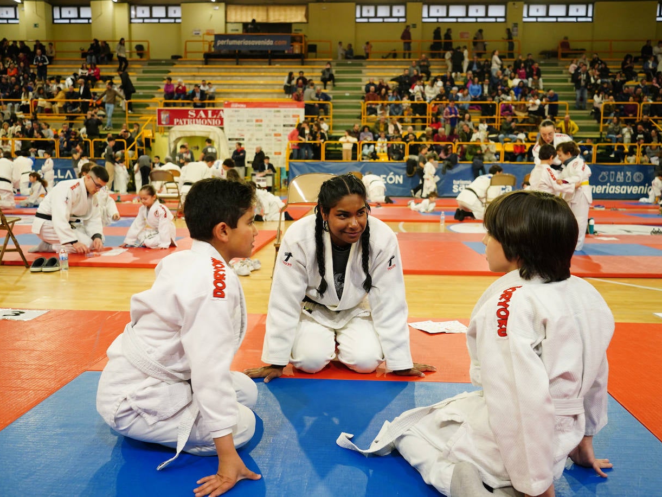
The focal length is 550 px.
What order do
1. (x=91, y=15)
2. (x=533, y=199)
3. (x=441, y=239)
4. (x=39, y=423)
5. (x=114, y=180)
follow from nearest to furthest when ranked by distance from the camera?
(x=533, y=199) < (x=39, y=423) < (x=441, y=239) < (x=114, y=180) < (x=91, y=15)

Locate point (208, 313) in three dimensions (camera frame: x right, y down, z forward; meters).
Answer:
(-0.47, 0.25, 2.09)

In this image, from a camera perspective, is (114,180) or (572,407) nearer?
(572,407)

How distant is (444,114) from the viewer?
18974mm

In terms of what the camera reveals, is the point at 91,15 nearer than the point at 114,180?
No

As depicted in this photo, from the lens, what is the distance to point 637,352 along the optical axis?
11.8 ft

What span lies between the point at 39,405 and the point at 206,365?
4.16ft

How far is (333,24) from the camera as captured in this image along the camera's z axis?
86.8 feet

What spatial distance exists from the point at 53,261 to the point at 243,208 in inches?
193

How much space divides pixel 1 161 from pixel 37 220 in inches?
282

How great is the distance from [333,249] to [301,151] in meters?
14.3

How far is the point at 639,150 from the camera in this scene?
16.9 meters

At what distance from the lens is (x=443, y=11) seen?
2598cm

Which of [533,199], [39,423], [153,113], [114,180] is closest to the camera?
[533,199]

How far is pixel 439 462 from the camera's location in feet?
6.94

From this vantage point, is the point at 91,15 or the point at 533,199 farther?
the point at 91,15

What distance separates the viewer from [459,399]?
2.28 meters

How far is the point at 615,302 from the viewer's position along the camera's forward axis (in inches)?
200

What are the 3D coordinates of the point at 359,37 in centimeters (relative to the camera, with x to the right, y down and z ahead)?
(140, -1025, 2664)

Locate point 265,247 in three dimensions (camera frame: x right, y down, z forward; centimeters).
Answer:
(-97, -2, 809)

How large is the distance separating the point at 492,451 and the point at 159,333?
4.42 feet

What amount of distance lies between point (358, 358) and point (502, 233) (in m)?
1.53

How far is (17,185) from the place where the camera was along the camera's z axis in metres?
14.5
